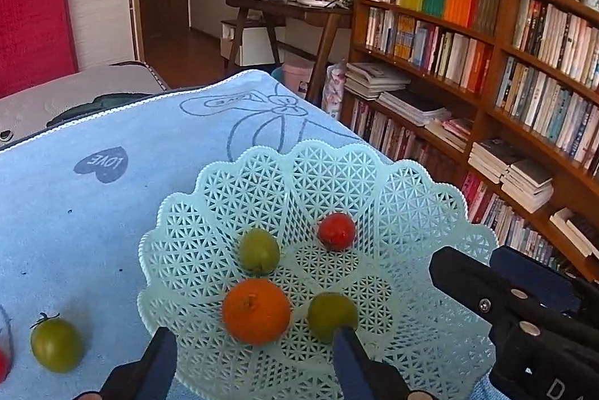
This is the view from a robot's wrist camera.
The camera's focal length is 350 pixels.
In a horizontally flipped copy of this photo, which side would the green tomato at (56, 344) be on compared with the orange at (256, 306), right or left?
Answer: Right.
If the orange at (256, 306) and the green tomato at (56, 344) are sorted by x with reverse=True, which ends up last, the orange at (256, 306) or the green tomato at (56, 344)?
Answer: The green tomato.
